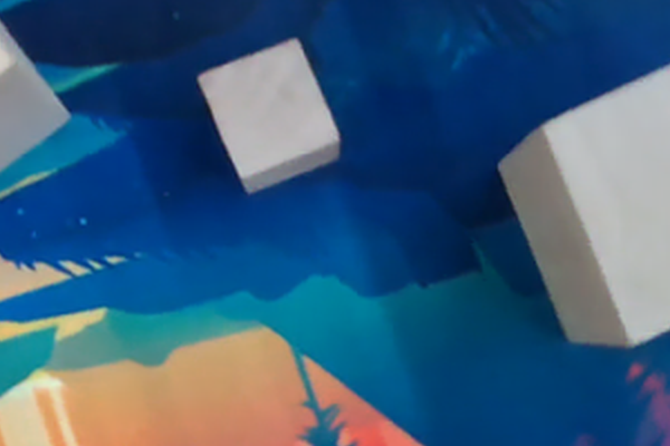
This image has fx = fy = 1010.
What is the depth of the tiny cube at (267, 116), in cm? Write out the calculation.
Physical size ≈ 2.9 cm
Edge pixels: (222, 135), (322, 95)
Size in the image = √((322 − 222)² + (135 − 95)²) = 108 px
Distance = focal length × physical size / size in the image = 1010 × 2.9 / 108 = 27.1 cm
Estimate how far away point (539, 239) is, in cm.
29.0
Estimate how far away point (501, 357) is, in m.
0.305
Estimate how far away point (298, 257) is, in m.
0.301
